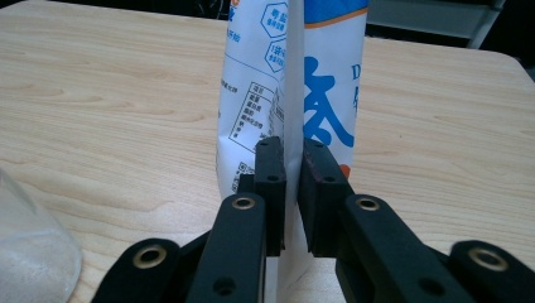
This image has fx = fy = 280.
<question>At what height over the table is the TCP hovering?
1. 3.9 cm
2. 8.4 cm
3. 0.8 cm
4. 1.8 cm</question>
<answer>2</answer>
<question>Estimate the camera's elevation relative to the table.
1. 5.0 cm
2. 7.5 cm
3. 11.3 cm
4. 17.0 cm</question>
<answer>4</answer>
